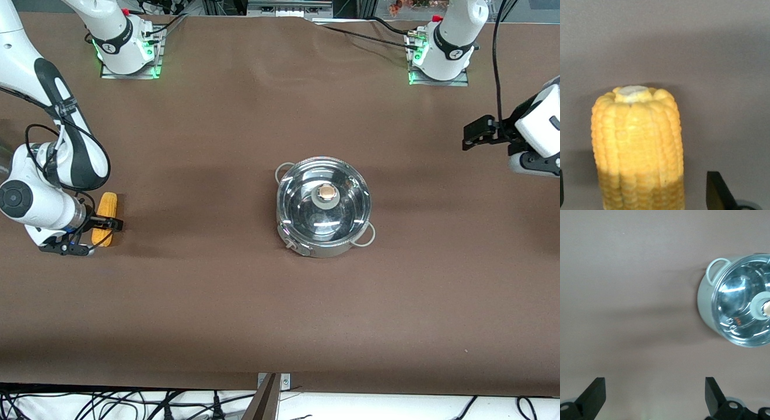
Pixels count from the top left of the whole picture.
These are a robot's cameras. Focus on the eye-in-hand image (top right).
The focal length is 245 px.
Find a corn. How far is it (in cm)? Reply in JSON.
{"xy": [637, 156], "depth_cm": 12.3}
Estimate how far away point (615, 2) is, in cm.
14.5
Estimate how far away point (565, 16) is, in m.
0.15
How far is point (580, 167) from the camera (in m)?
0.17
